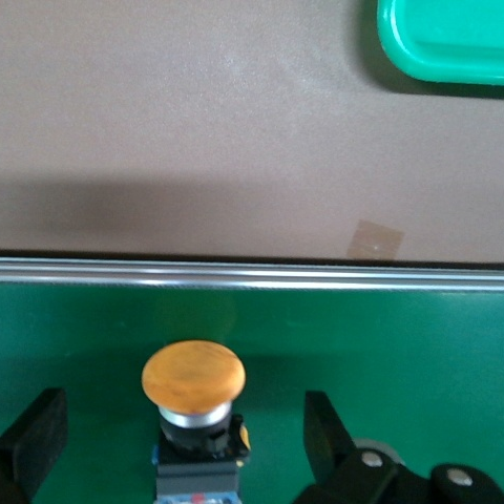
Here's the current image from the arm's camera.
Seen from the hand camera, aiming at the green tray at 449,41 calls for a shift up.
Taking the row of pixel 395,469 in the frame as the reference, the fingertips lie above it.
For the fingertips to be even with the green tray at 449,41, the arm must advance 2.5 inches.
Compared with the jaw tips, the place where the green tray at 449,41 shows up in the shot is higher.
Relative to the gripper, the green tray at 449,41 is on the right.
